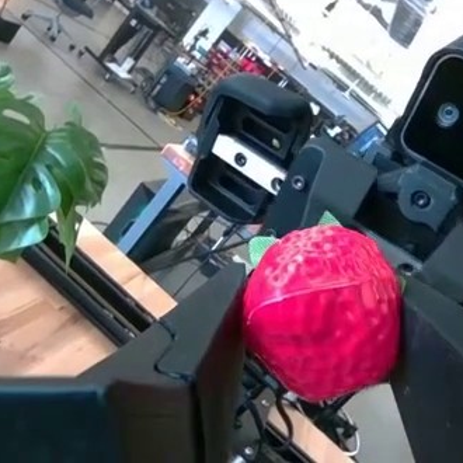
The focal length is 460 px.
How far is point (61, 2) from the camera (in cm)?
505.9
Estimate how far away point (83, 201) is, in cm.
36.6
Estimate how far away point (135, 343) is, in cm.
6.8
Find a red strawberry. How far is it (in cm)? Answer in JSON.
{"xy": [323, 299], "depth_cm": 8.3}
